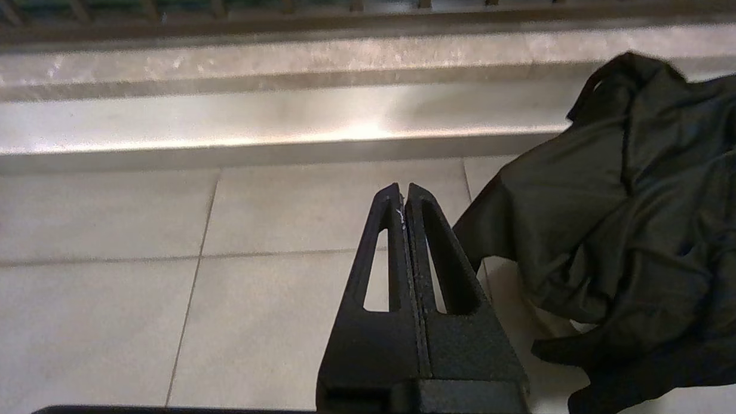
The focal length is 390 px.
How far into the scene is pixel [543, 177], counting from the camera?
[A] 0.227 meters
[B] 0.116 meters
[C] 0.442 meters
C

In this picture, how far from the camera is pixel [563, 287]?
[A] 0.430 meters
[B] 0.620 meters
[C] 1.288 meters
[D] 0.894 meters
A

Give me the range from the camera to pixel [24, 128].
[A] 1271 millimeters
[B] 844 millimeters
B

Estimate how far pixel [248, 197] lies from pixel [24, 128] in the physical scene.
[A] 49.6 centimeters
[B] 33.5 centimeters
A

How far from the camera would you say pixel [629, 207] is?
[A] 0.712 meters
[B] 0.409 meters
B

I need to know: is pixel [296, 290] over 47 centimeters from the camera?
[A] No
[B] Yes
B

